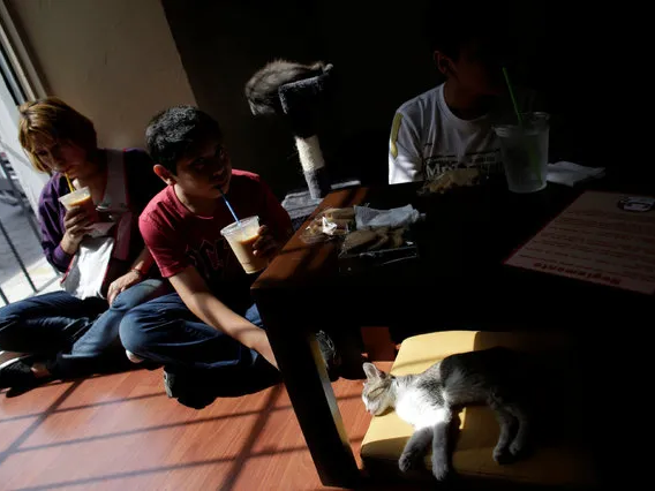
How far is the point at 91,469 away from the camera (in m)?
1.60

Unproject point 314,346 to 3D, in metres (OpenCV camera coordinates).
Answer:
(-0.03, 0.24, 1.07)

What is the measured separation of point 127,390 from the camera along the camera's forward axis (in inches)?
78.5

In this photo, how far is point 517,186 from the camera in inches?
43.0

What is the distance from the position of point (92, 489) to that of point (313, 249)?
1.15 m

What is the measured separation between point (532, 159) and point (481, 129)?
1.96 ft

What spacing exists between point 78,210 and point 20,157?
37.7 inches

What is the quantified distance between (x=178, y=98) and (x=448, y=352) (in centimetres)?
180

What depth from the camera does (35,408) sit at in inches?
80.4

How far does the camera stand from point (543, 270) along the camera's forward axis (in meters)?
0.76

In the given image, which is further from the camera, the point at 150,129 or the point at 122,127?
the point at 122,127

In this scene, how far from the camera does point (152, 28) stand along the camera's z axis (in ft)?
7.26

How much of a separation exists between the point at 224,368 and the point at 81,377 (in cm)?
86

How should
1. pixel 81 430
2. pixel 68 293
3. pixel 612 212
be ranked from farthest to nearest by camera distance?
pixel 68 293 > pixel 81 430 > pixel 612 212

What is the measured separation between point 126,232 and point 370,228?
1416mm

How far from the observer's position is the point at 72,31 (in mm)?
2317

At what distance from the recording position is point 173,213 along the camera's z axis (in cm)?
169

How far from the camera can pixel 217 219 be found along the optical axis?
1743mm

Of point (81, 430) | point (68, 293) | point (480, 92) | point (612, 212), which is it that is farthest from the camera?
point (68, 293)

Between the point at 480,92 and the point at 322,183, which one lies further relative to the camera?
the point at 322,183

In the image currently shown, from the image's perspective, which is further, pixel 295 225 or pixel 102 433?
pixel 295 225

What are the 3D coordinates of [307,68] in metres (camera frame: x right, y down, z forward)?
(-0.10, -0.88, 2.27)

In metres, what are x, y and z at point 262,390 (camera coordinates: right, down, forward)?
(-0.25, 0.56, 1.77)
